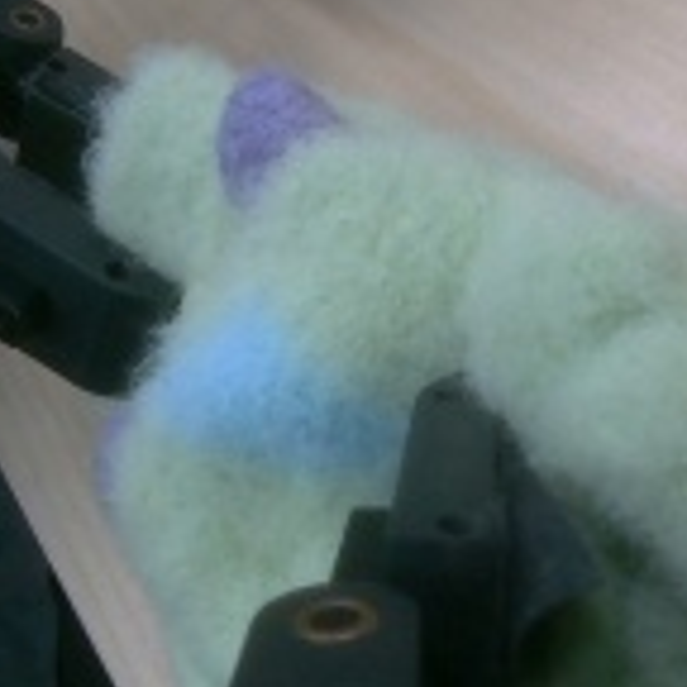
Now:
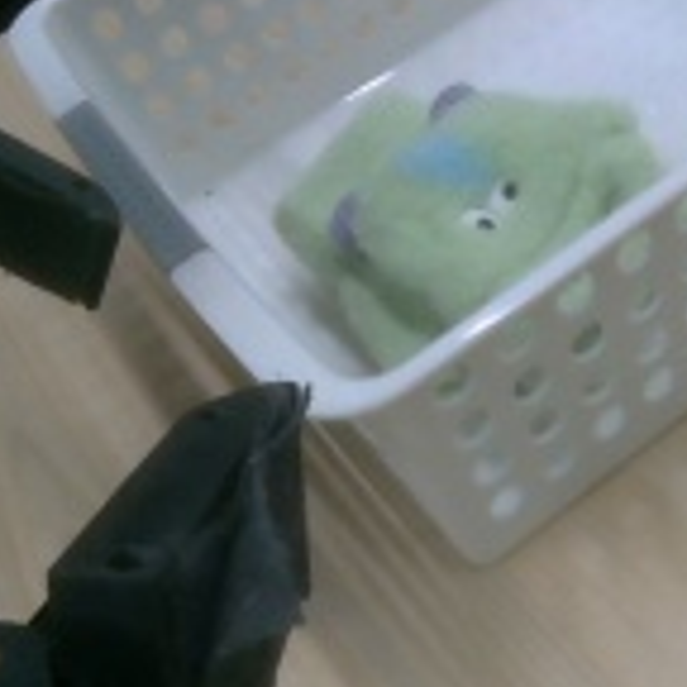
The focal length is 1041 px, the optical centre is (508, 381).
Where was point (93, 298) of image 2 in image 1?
moved
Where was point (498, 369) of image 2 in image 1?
out of view
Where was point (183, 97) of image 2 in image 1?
out of view
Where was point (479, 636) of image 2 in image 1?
out of view
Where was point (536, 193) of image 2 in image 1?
out of view
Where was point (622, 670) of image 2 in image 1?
out of view
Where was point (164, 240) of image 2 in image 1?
out of view
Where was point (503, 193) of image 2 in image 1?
out of view
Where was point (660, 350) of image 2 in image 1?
out of view
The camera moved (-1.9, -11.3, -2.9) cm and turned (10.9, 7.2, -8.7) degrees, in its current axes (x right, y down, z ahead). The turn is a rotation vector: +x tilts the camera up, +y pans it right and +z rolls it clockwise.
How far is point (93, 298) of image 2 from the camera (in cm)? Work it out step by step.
In image 1: it moved, so can't triangulate
Estimated depth ≈ 20.1 cm
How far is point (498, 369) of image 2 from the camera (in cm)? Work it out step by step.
In image 1: out of view, so can't triangulate
Estimated depth ≈ 19.8 cm
